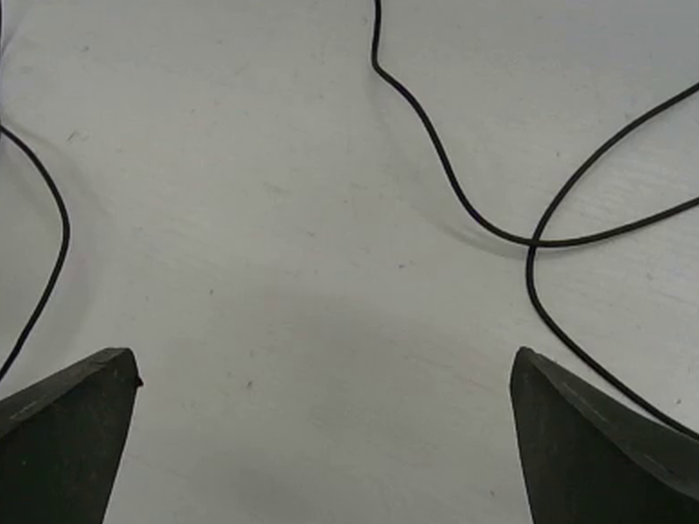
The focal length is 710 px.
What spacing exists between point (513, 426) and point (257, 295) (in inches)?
4.22

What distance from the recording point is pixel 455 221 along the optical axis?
10.40 inches

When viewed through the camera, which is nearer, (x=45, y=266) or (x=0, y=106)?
(x=45, y=266)

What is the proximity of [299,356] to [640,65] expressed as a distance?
16.9 cm

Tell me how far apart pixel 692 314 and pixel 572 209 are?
0.06 m

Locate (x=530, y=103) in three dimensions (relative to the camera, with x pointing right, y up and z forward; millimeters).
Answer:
(70, 61, 272)

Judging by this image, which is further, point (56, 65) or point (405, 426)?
point (56, 65)

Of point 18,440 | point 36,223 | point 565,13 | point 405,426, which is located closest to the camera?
point 18,440

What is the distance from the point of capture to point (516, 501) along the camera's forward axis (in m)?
0.23

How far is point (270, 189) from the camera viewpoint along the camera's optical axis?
0.940 ft

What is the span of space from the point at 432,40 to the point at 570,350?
0.451ft

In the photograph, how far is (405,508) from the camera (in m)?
0.24

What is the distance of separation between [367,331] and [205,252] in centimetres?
7.5

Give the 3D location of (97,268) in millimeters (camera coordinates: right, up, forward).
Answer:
(-105, -3, 294)

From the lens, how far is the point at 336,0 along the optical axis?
0.31m

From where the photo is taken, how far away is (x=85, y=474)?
0.12 m

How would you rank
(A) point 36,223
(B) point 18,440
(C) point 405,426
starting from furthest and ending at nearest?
(A) point 36,223, (C) point 405,426, (B) point 18,440

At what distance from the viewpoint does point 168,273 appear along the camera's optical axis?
28.5cm

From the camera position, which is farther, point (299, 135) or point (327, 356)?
point (299, 135)

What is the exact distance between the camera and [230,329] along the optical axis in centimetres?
27.2

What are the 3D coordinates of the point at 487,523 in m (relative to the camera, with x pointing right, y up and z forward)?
(0.046, -0.087, 0.229)

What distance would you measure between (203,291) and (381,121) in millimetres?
98

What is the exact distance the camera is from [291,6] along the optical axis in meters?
0.31
